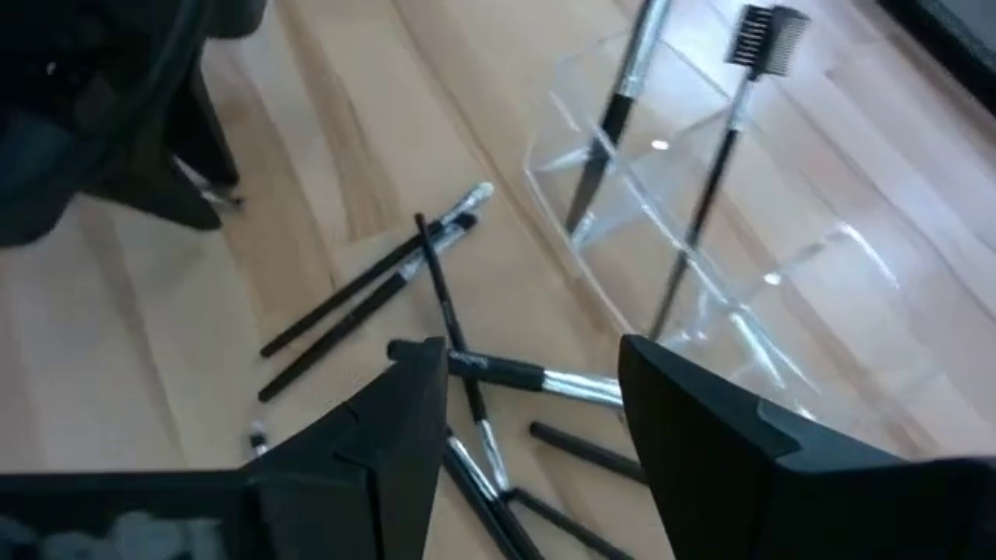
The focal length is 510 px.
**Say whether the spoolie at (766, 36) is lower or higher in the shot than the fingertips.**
higher

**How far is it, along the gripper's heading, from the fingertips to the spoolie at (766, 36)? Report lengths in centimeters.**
12.6

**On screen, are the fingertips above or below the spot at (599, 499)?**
above

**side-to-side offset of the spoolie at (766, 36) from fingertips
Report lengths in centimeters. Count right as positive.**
+9.8

